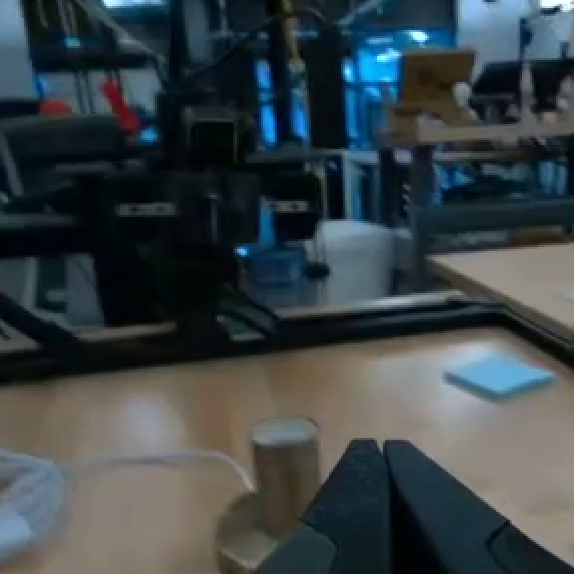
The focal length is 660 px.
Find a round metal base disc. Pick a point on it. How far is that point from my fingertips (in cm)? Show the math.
Where the fingertips would meet: at (378, 462), depth ≈ 10.9 cm
Round metal base disc: at (243, 544), depth ≈ 37.9 cm
Forward = object depth − fingertip depth = 37.9 − 10.9 = 27.0 cm
Right of the fingertips ≈ -5.2 cm
Down from the fingertips ≈ 9.4 cm
Total distance = √(forward² + right² + down²) = √(27.0² + (-5.2)² + 9.4²) = 29.1 cm
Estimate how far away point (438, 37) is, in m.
4.082
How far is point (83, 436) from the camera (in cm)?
57.4
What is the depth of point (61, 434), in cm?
57.7
